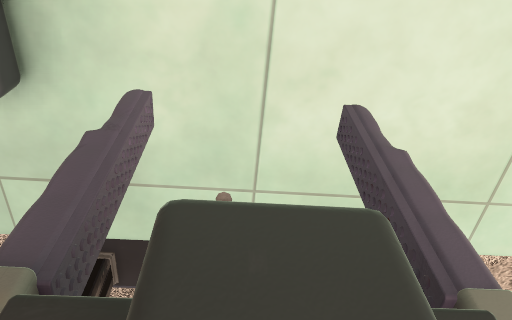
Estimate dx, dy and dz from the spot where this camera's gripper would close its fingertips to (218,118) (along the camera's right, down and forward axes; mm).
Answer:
(-37, -25, 247)

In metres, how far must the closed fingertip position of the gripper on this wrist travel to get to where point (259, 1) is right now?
0.224

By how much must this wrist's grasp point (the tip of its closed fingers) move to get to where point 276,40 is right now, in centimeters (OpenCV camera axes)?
(2.3, -9.6, 20.4)

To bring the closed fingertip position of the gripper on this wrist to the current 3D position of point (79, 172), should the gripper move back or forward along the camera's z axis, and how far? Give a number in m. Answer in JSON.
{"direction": "back", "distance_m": 0.062}

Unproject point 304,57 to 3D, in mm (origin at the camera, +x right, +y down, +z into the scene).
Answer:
(48, -102, 381)

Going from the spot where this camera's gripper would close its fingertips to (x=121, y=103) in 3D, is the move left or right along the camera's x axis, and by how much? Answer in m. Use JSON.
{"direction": "left", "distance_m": 0.048}

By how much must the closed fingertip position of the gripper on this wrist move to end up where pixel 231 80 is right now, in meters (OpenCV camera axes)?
(-0.022, -0.062, 0.225)

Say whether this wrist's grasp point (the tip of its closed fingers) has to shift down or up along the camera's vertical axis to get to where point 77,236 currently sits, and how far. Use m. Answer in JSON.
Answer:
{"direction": "down", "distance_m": 0.037}

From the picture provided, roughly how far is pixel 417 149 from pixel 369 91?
99 millimetres

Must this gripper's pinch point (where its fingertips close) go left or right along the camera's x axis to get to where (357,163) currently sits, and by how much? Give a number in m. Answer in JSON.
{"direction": "right", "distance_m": 0.041}

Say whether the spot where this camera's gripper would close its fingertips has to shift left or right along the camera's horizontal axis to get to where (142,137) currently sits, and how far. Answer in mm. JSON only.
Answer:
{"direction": "left", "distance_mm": 39}

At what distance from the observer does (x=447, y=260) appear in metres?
0.089

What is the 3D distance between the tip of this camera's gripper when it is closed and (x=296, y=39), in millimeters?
230

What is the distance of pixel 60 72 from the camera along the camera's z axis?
383mm

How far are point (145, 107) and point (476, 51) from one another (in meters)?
0.362

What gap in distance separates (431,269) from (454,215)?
0.467 meters

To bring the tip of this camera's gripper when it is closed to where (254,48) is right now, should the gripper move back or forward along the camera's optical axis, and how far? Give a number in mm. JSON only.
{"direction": "forward", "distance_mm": 208}

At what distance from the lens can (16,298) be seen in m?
0.060

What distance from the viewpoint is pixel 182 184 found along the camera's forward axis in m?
0.461

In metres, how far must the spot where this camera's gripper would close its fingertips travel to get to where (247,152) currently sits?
0.272
